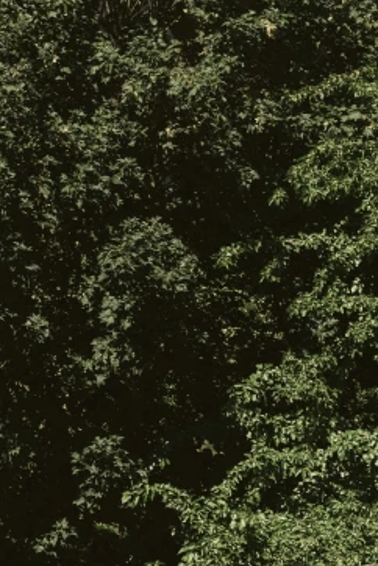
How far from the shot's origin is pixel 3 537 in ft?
66.4

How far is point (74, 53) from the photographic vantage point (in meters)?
20.9

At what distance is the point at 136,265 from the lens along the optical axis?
62.2 feet

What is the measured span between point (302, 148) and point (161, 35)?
2.24 meters

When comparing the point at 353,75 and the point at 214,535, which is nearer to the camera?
the point at 214,535

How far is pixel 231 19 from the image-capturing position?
20995 mm

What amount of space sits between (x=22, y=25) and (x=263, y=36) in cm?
309

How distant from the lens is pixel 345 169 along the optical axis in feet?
66.2

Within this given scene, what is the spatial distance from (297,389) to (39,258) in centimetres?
333

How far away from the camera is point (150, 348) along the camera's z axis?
19.9 metres

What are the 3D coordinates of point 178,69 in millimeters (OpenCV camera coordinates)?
(-119, -2490, 20309)

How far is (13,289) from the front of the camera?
19.6 m

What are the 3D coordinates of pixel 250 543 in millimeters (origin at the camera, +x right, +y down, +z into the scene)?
(642, 2710, 17855)

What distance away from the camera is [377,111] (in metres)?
21.0

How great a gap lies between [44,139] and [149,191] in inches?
71.8

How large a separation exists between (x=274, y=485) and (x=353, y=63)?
6.55m

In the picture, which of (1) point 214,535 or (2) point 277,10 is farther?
(2) point 277,10

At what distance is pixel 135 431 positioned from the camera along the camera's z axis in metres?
20.9

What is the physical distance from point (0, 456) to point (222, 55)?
552 centimetres

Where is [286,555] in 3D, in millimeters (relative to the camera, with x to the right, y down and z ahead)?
(979, 2736, 17200)
